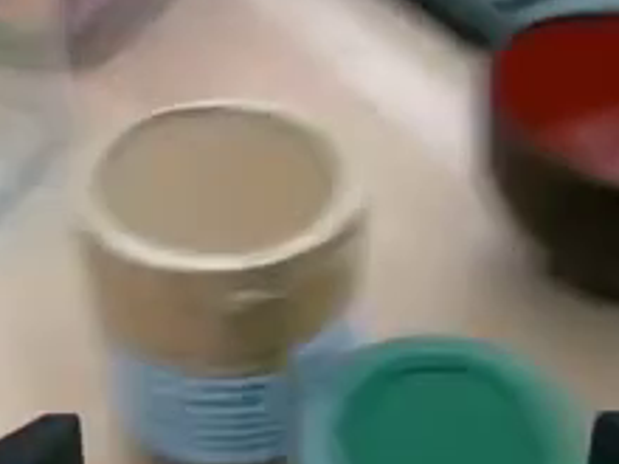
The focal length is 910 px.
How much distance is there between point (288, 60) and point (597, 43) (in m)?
0.168

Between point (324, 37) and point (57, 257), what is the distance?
0.668ft

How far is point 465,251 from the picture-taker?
0.349 metres

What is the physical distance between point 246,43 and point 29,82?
0.112m

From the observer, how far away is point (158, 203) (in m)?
0.193

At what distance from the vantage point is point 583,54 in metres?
0.340

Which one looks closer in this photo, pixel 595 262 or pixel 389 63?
pixel 595 262

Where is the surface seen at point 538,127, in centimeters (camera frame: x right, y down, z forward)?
(8.1, -3.6, 33.5)

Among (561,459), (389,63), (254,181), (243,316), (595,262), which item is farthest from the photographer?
(389,63)

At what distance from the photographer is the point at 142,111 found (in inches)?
16.77

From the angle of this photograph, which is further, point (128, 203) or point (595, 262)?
point (595, 262)

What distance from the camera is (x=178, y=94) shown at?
0.438m

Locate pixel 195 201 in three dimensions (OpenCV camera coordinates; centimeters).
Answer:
(-2.5, -0.6, 19.6)

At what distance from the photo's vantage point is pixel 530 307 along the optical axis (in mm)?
326

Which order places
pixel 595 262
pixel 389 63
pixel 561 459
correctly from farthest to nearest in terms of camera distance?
pixel 389 63, pixel 595 262, pixel 561 459

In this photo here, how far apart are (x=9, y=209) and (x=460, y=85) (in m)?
0.215

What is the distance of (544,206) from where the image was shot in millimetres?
288

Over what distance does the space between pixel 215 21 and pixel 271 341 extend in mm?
346

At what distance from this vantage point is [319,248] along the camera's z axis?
0.557 feet

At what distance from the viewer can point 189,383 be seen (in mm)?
185

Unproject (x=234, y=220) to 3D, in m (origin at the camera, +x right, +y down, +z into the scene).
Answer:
(-0.016, -0.002, 0.192)

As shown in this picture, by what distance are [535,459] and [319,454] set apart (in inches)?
1.32

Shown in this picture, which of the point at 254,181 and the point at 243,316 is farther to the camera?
the point at 254,181
